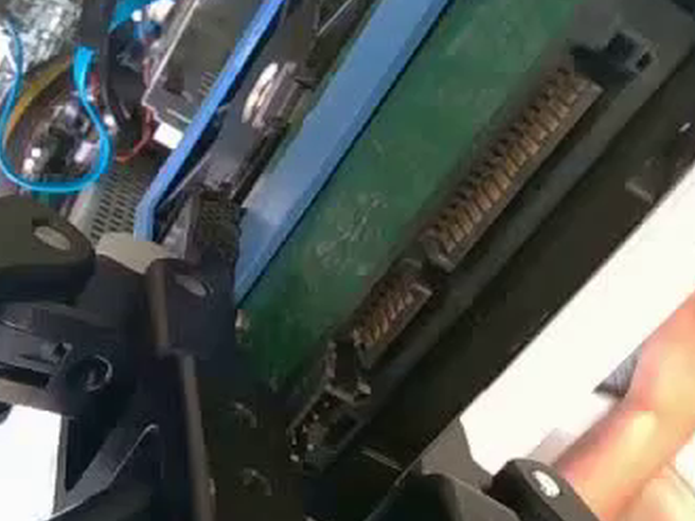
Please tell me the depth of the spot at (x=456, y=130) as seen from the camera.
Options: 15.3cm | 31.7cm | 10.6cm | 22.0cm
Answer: 10.6cm
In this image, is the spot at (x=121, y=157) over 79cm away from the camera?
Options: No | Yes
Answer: No
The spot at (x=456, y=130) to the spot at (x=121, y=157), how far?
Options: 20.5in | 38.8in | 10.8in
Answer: 10.8in
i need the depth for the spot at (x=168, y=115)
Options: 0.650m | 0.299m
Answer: 0.299m
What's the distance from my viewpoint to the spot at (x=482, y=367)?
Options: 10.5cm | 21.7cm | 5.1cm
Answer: 10.5cm
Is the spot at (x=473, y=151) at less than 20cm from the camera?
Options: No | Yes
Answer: Yes
